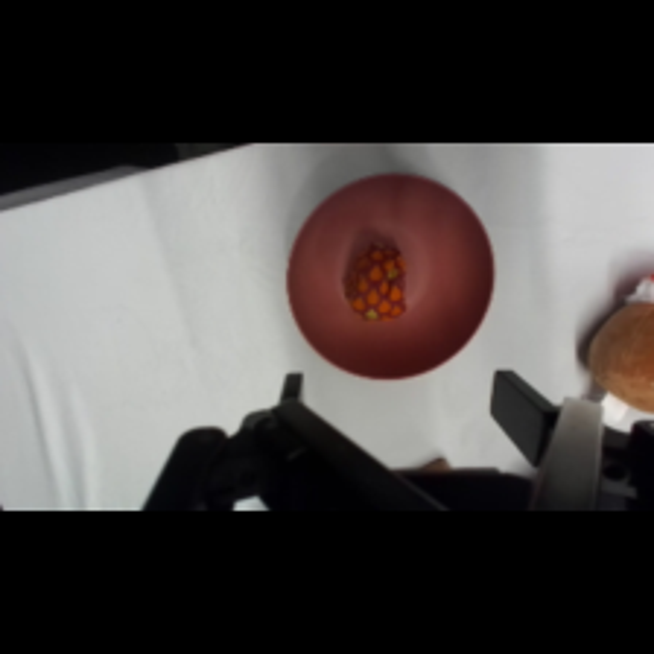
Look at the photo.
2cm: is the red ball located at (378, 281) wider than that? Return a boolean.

true

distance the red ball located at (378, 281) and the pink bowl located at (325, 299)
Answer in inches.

approx. 2.6in

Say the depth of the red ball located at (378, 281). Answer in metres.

approx. 0.299m

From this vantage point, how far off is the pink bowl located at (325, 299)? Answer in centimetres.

approx. 34.7cm

